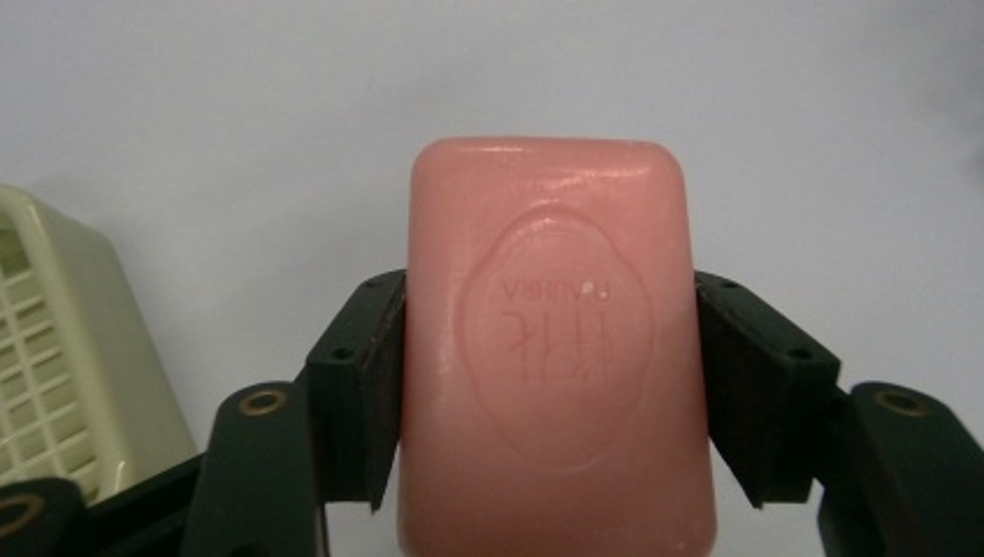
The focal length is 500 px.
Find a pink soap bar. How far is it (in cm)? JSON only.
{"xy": [555, 465], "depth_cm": 7.6}
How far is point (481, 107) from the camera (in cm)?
21.0
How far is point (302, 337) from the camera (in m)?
0.17
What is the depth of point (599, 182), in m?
0.09
